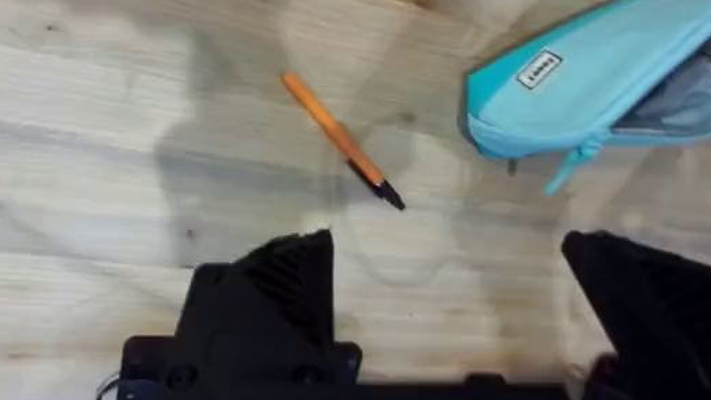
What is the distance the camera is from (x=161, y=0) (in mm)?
321

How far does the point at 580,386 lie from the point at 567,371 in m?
0.03

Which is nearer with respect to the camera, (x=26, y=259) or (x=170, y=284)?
(x=26, y=259)

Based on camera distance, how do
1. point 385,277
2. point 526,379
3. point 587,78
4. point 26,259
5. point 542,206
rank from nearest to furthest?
1. point 26,259
2. point 587,78
3. point 385,277
4. point 542,206
5. point 526,379

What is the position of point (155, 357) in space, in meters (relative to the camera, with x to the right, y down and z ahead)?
(-0.154, 0.121, 0.380)

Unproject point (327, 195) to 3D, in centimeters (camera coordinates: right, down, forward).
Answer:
(-2.3, -0.3, 40.3)

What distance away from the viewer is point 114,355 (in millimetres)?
381

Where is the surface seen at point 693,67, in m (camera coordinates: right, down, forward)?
(0.289, -0.113, 0.444)

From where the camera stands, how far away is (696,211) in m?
0.56

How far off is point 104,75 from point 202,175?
0.298ft

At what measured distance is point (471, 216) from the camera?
458 mm

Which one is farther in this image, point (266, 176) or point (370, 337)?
point (370, 337)

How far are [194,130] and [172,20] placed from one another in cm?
7.3

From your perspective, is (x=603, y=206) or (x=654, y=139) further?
(x=603, y=206)

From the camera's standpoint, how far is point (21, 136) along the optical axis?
1.034ft

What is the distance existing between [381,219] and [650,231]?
31.4 cm

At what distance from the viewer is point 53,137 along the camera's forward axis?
0.32 metres

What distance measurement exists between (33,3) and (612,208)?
0.52 metres

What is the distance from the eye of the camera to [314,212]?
0.40 m

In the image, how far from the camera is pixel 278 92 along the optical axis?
365 millimetres

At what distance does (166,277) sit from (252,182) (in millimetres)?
98

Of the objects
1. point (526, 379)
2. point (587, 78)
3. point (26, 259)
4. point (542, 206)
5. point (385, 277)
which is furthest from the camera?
point (526, 379)

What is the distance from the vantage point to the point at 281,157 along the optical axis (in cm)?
38.0
